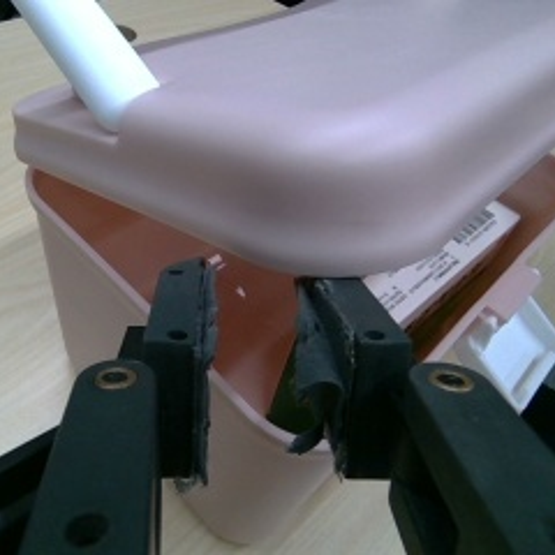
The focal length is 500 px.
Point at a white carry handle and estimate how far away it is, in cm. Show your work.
Location: (91, 52)
Opposite edges: (60, 70), (116, 29)
Size in pixels = sqrt((116 - 60)**2 + (70 - 29)**2) = 69 px
Real size ~ 1.9 cm
Distance = focal length * real size / size in pixels = 500 * 1.9 / 69 = 13.8 cm
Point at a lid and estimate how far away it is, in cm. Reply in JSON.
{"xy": [341, 121], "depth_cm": 10.9}
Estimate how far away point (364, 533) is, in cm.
23.8
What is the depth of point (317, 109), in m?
0.10
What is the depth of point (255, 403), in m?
0.27
